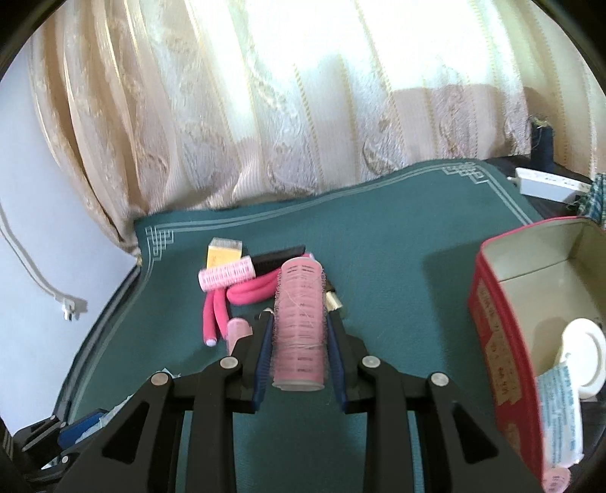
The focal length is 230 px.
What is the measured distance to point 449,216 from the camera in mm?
251

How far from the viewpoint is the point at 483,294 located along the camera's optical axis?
0.126 metres

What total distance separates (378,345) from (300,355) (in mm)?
103

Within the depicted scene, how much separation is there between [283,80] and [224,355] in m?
0.371

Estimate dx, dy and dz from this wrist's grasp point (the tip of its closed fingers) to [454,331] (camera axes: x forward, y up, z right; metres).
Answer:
(0.022, -0.022, 0.126)

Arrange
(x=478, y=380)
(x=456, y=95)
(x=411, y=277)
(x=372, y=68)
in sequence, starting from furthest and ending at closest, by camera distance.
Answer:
(x=456, y=95) → (x=372, y=68) → (x=411, y=277) → (x=478, y=380)

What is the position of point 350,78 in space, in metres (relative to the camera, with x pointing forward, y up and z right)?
(0.257, 0.261, 0.075)

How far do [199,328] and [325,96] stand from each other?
1.222ft

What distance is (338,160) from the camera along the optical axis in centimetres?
37.7

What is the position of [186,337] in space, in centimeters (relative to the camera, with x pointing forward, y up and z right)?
(27.0, -10.4, -14.8)

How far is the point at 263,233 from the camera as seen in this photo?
1.336 feet

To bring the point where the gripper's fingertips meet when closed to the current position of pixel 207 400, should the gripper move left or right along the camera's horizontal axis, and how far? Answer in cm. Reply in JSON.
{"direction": "left", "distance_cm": 2.8}

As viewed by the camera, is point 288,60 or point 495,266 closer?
point 495,266

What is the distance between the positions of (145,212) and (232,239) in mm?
239

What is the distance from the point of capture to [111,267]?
532 millimetres

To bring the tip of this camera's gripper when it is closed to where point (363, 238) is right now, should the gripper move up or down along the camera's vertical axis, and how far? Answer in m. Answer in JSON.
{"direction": "up", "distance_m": 0.062}

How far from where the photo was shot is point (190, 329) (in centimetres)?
27.9

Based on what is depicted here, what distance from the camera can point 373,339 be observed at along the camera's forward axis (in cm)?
18.2

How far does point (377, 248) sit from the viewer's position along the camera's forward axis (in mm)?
265

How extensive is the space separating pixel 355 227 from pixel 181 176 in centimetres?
32.5

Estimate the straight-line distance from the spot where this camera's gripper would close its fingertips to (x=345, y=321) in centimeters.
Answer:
9.2

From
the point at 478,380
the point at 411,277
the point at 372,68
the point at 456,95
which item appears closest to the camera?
the point at 478,380

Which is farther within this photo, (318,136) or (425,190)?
(318,136)

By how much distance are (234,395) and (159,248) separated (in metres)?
0.539

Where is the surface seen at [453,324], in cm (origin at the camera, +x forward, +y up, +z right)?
(15.7, -5.4, 12.9)

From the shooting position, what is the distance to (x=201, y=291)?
340 millimetres
